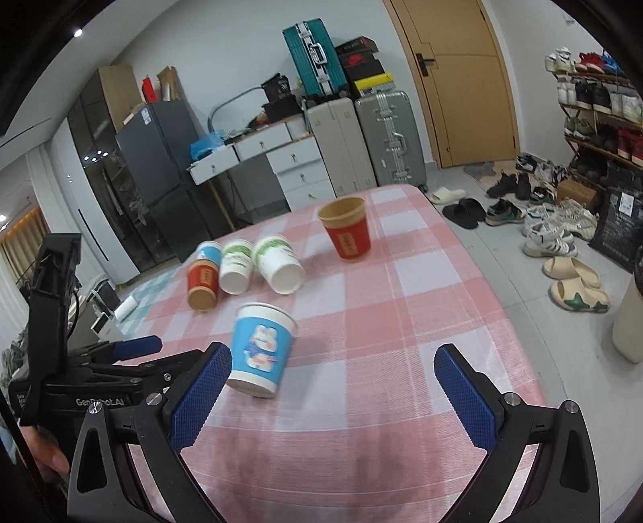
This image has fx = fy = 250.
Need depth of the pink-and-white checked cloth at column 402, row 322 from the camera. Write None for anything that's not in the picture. roughly 0.26m
